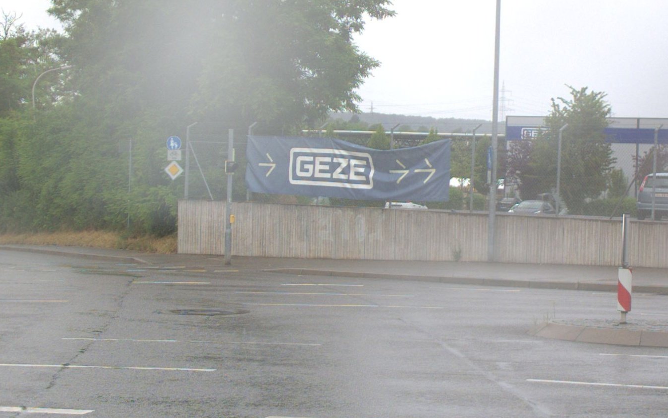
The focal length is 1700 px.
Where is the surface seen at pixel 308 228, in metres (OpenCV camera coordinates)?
(-0.65, 0.50, 44.00)

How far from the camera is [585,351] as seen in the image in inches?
707

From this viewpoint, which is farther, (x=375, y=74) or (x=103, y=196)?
(x=103, y=196)

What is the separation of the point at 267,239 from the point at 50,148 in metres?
30.6

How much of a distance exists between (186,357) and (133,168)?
141 ft

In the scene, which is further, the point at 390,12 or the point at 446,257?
the point at 390,12

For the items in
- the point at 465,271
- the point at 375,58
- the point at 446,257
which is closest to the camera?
the point at 465,271

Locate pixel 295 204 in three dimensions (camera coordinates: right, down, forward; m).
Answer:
(-0.98, -0.11, 44.34)

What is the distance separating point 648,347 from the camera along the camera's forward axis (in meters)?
18.7

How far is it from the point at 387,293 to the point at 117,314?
7454 mm

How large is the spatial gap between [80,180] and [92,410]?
56.1 m

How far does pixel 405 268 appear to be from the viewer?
3683cm

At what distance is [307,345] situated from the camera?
1828 centimetres

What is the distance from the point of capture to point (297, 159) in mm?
44472

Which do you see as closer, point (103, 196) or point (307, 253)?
point (307, 253)

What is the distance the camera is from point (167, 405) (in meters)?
12.5

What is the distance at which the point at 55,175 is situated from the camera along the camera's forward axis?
2884 inches

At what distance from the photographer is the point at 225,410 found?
12.4 meters

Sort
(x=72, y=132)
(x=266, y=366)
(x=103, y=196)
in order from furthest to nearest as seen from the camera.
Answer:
(x=72, y=132)
(x=103, y=196)
(x=266, y=366)

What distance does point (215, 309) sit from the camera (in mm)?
24286

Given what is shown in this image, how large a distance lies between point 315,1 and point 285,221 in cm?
720

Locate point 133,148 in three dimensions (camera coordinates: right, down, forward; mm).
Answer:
(-7132, -2141, 60835)

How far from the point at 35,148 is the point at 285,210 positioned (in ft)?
113
